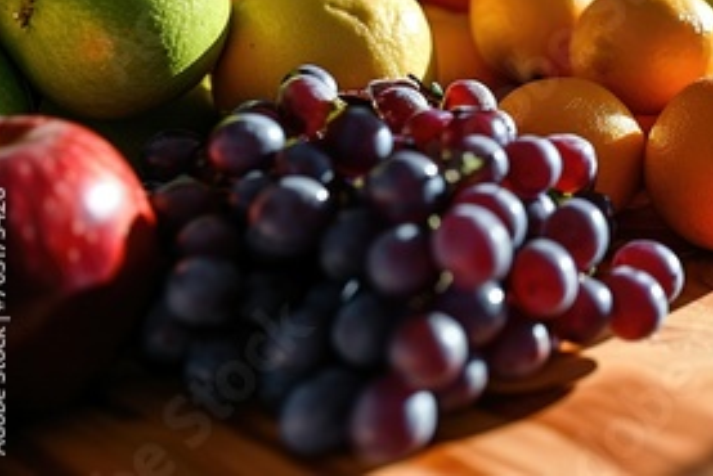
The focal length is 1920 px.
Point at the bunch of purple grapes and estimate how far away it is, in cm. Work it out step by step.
Pixel: (384, 261)
Opposite edges: (173, 261), (673, 256)
Size in pixels = √((673 - 173)² + (261 - 256)²) = 500 px
Physical size ≈ 18.2 cm
Depth = focal length · physical size / size in pixels = 1920 · 18.2 / 500 = 69.9 cm
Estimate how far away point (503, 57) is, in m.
0.890
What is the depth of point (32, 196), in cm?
67.9
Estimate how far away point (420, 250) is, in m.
0.684
